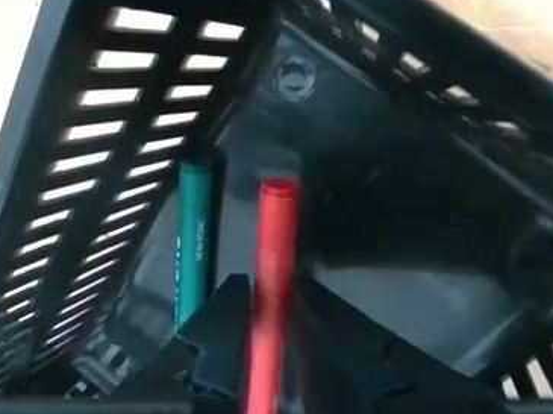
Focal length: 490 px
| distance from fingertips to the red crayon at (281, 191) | 2.4 cm |
